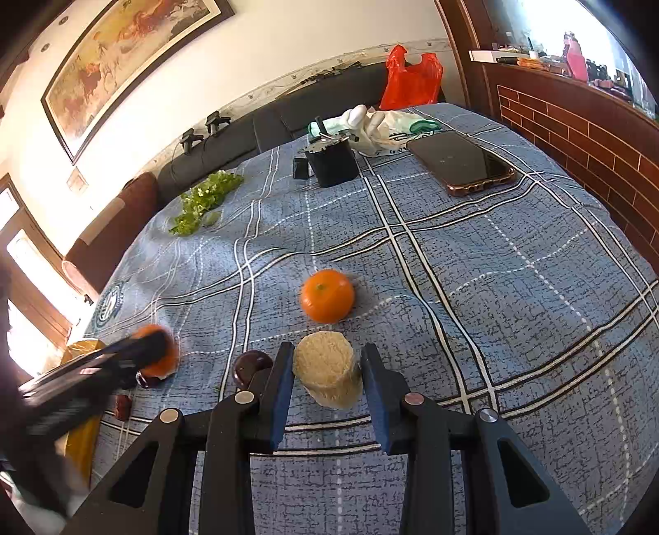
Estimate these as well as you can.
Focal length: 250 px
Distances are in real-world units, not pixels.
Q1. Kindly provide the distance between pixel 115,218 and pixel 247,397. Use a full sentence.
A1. A string stretched from pixel 115,218 to pixel 247,397 would measure 66.6 inches.

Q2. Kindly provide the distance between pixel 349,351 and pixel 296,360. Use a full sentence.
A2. A string stretched from pixel 349,351 to pixel 296,360 would measure 0.9 inches.

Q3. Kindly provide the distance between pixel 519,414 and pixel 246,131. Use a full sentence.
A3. A string stretched from pixel 519,414 to pixel 246,131 would measure 60.1 inches.

